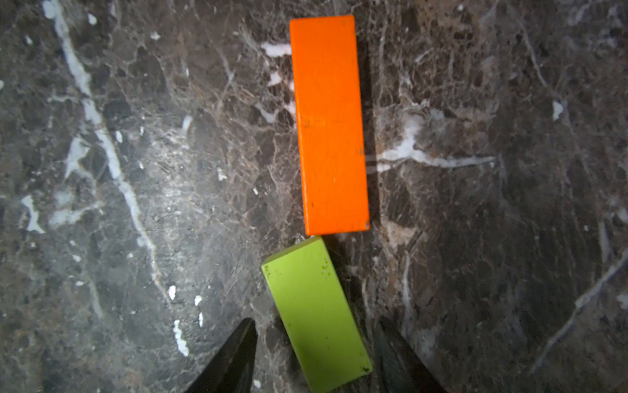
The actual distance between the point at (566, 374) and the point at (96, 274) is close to 24.7 cm.
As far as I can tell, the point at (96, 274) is 10.9 cm from the camera.
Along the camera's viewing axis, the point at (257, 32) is 11.0 cm out.
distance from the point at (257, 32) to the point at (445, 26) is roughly 9.5 cm
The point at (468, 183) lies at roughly 11.3 cm from the camera.
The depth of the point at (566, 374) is 11.6 cm.
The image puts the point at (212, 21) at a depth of 10.9 cm.
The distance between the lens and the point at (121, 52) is 10.8 cm.
